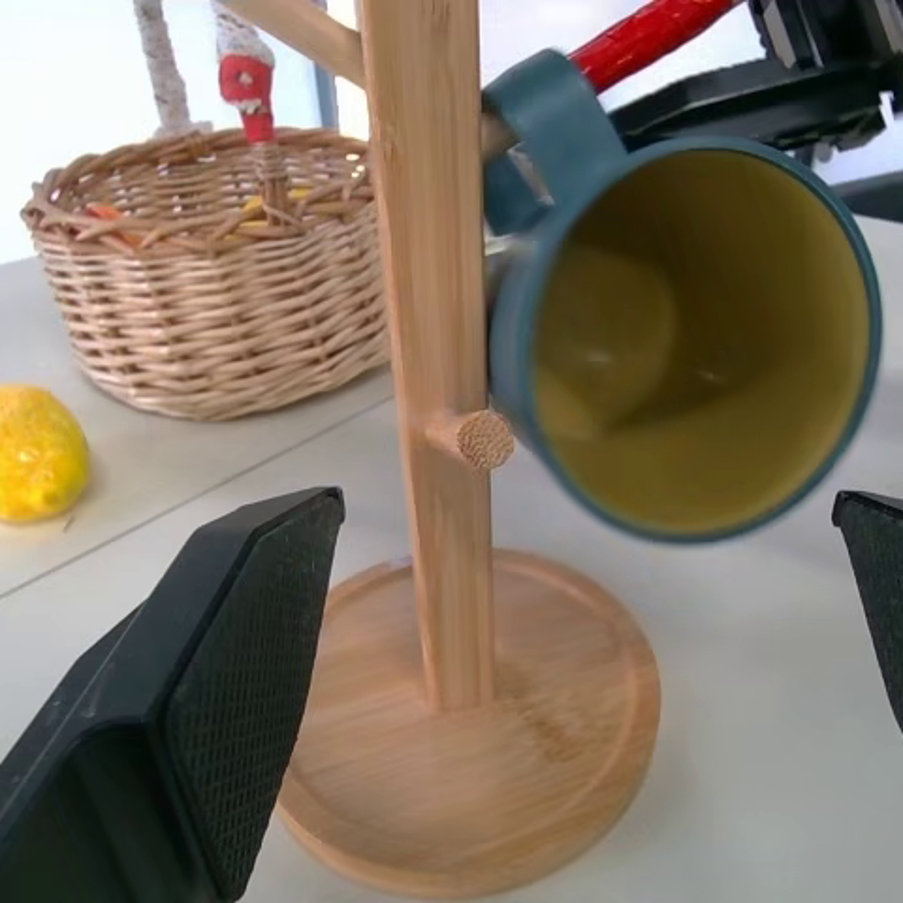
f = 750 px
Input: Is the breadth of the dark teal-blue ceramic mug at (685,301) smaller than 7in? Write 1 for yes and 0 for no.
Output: 1
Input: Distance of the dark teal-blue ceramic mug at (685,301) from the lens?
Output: 0.187m
